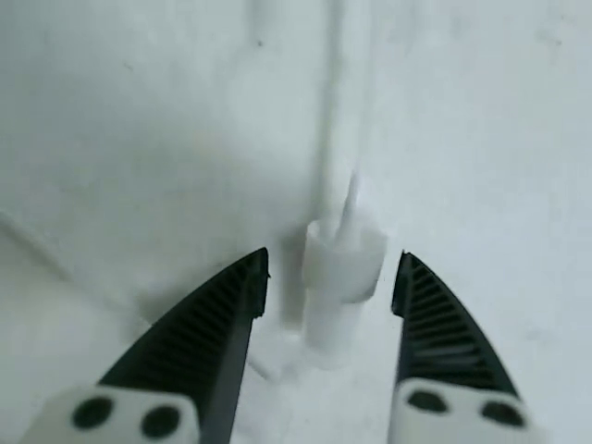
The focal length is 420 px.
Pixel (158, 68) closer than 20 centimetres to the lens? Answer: Yes.
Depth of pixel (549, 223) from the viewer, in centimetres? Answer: 15.5 centimetres.
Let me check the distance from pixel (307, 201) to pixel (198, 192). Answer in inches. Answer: 1.4 inches.
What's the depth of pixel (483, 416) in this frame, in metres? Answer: 0.074 metres.
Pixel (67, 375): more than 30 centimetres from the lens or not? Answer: No.
